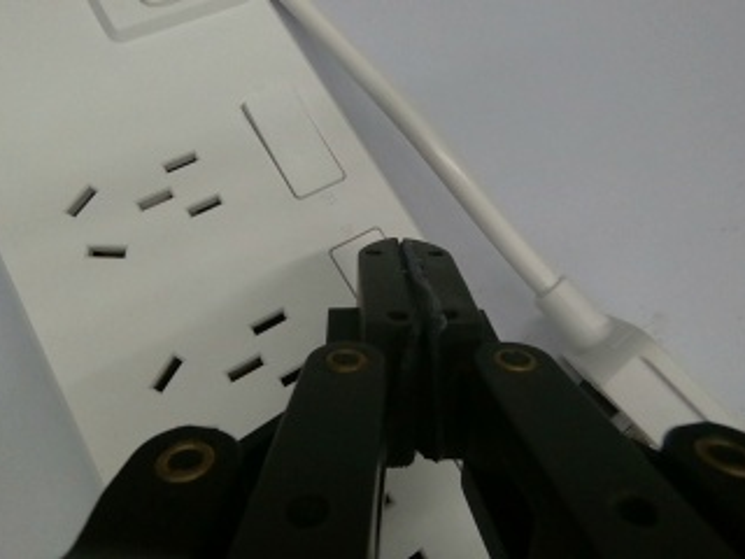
Operator: If a scanner read the photo column by column starting from the right, which would it reach first: the rectangular switch at pixel column 292, row 147 or the strip at pixel column 45, row 140?
Robot: the rectangular switch
Operator: Would the rectangular switch at pixel column 292, row 147 have to shift right in the image to move horizontally toward the strip at pixel column 45, row 140?
Robot: no
